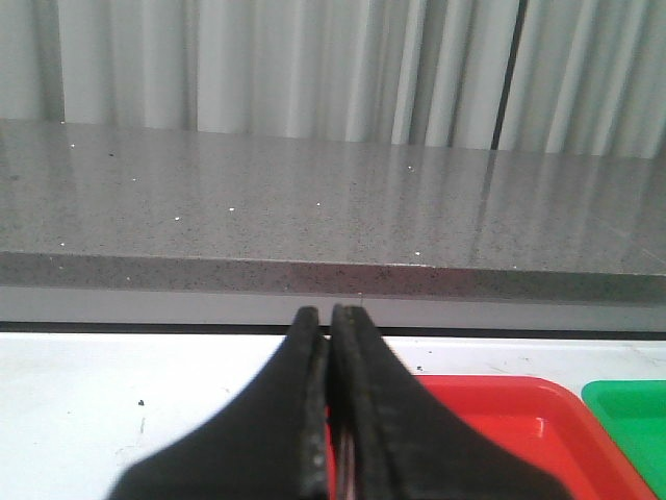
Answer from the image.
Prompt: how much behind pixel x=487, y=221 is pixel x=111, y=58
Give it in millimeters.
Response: The gap is 358 mm.

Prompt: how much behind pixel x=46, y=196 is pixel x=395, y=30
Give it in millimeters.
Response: The gap is 435 mm.

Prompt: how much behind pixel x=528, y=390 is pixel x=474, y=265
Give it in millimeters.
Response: The gap is 99 mm.

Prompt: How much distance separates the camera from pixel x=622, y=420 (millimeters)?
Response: Its depth is about 501 mm.

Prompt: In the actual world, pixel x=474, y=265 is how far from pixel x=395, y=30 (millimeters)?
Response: Looks like 718 mm.

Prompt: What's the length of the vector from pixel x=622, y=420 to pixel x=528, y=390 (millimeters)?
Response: It comes to 99 mm.

